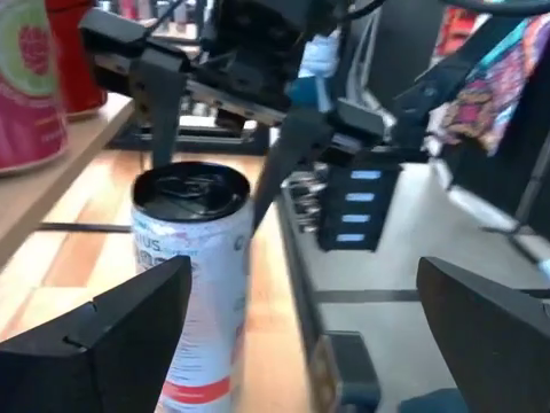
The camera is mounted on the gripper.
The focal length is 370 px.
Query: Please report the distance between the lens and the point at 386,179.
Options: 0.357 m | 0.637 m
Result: 0.637 m
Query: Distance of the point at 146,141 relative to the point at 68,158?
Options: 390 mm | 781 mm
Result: 390 mm
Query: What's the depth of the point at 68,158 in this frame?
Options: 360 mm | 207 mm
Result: 207 mm
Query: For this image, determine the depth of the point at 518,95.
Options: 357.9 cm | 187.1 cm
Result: 187.1 cm
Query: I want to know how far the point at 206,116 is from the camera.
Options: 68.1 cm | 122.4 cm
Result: 68.1 cm
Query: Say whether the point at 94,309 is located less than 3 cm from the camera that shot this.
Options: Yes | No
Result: No
